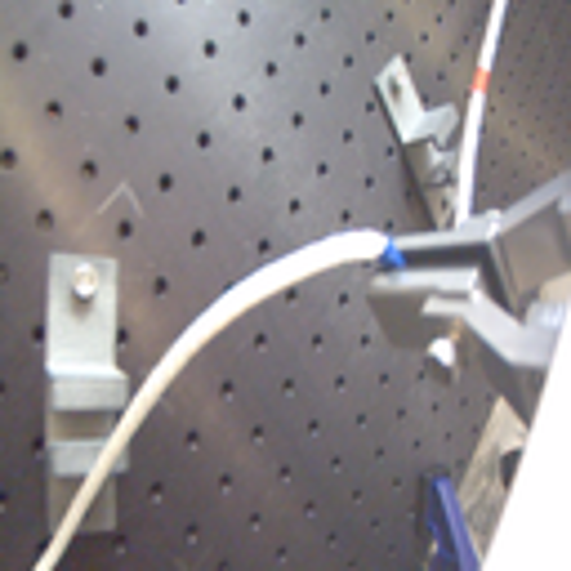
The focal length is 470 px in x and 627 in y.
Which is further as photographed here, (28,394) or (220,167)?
(220,167)

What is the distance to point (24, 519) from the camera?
0.538ft

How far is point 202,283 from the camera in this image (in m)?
0.21

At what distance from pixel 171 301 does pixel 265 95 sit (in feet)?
0.30

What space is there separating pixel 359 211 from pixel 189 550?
16.5 centimetres

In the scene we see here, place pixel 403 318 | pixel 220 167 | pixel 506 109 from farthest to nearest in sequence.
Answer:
1. pixel 506 109
2. pixel 220 167
3. pixel 403 318

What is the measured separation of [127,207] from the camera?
19.1cm

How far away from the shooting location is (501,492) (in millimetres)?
636

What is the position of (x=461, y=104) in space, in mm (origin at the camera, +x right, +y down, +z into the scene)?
(129, -104, 326)

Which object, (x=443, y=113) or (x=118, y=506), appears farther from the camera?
(x=443, y=113)

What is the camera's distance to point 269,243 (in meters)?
0.23

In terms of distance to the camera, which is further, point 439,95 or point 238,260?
point 439,95

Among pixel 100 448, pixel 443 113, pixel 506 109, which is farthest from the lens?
pixel 506 109

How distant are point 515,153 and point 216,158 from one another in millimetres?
284

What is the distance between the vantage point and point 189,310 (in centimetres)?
20.8

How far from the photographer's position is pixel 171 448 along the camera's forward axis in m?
0.20

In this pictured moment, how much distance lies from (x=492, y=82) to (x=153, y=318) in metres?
0.31

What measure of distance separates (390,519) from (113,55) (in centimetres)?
25.6

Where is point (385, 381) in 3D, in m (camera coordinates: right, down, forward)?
(0.059, 0.043, 0.281)

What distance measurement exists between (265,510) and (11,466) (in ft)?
0.41

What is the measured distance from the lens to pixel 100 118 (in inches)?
7.19

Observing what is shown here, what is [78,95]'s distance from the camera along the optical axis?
0.579ft

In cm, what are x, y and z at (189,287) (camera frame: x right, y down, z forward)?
(-4.5, 0.0, 20.8)
